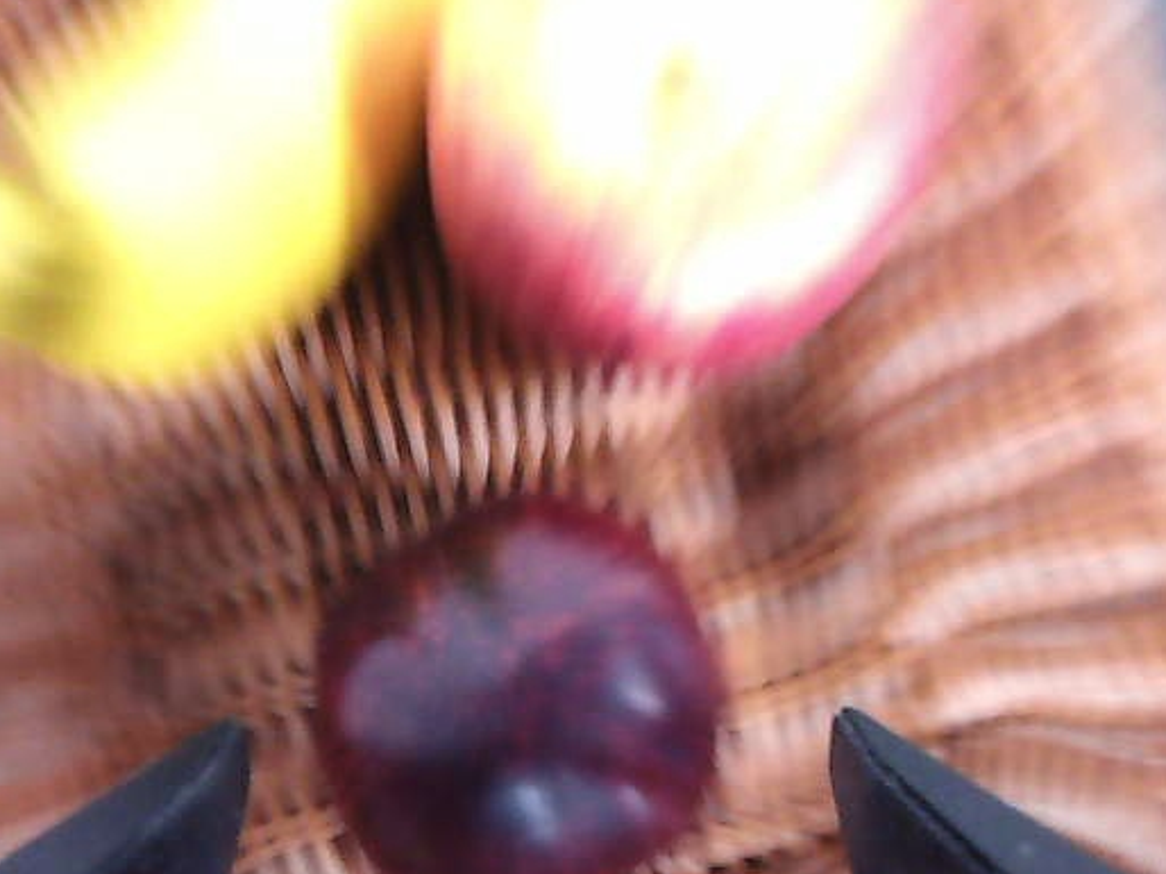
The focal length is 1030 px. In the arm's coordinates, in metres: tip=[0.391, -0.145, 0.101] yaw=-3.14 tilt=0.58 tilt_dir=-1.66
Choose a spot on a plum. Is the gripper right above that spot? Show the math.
Plum: at (518, 709)
Going straight down, the gripper lands at: (547, 742)
Gap right in the picture ≈ -0.004 m
Gap up in the picture ≈ 0.004 m
Picture right, in the arm's axes = (cos(yaw), sin(yaw)) = (cos(-3.14), sin(-3.14)) = (-1.000, -0.002)
Picture up, in the arm's axes = (-sin(yaw), cos(yaw)) = (0.002, -1.000)
Move = gap right * picture right + gap up * picture up = -0.004 * (-1.000, -0.002) + 0.004 * (0.002, -1.000) = (0.004, -0.004) m
Target = tip + move = (0.391, -0.145) + (0.004, -0.004) = (0.395, -0.149) m
Length of the move = sqrt(0.004^2 + (-0.004)^2) = 0.006 m
Lined up (within 0.02 m)? 0.006 < 0.02, so yes
